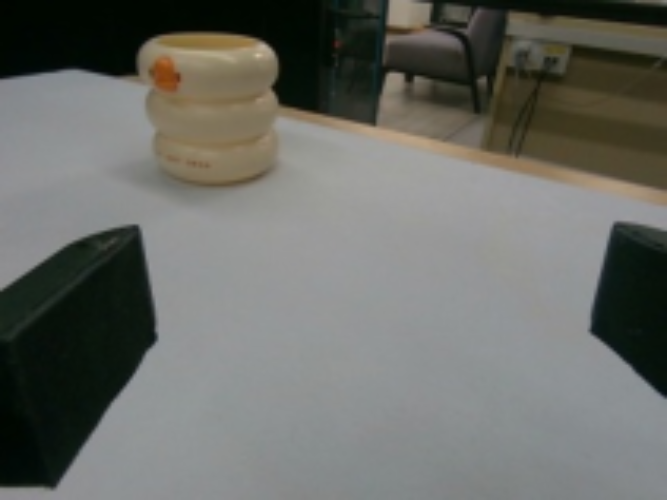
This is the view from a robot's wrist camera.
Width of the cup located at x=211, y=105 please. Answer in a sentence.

To grasp the cup located at x=211, y=105, the gripper must open about 0.098 m.

